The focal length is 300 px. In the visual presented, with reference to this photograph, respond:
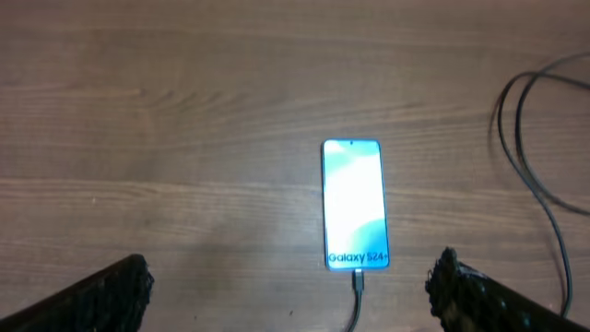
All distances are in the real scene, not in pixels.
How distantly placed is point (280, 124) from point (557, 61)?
1.435ft

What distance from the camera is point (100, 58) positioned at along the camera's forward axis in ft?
1.259

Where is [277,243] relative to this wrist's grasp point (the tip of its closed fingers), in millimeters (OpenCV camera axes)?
(-20, 55, 254)

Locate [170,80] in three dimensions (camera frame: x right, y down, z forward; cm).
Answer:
(-16.2, -11.1, 38.5)

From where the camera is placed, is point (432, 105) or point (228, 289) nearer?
point (228, 289)

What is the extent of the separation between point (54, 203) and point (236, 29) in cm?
31.1

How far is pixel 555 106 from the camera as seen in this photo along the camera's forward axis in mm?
433

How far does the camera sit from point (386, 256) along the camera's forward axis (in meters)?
0.349

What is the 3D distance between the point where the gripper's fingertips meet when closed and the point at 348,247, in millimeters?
268

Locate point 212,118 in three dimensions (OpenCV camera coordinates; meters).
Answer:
(-0.105, -0.061, 0.378)

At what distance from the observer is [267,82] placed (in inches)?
15.64

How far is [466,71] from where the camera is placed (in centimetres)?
43.2

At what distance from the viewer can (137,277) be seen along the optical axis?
89 mm

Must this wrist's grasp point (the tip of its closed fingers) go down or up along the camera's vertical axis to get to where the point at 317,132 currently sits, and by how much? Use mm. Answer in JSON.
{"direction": "up", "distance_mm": 78}

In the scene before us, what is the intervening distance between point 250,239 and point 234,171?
82 mm

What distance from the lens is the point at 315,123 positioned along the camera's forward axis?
39.0cm

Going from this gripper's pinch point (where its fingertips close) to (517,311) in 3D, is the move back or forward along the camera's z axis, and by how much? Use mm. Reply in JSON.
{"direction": "back", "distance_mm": 32}

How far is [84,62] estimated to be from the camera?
0.380 m

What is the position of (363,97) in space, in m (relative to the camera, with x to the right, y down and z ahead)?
(0.092, -0.094, 0.406)

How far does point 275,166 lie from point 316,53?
17.2 cm

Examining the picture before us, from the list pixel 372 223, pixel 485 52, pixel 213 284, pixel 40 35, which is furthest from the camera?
pixel 485 52

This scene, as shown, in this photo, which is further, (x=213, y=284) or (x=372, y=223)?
(x=372, y=223)

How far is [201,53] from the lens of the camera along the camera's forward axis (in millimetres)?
399

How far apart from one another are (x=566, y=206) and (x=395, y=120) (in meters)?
0.255

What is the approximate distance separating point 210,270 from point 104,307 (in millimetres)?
278

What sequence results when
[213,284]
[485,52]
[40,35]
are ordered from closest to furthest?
[213,284] < [40,35] < [485,52]

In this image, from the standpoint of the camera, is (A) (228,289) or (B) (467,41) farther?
(B) (467,41)
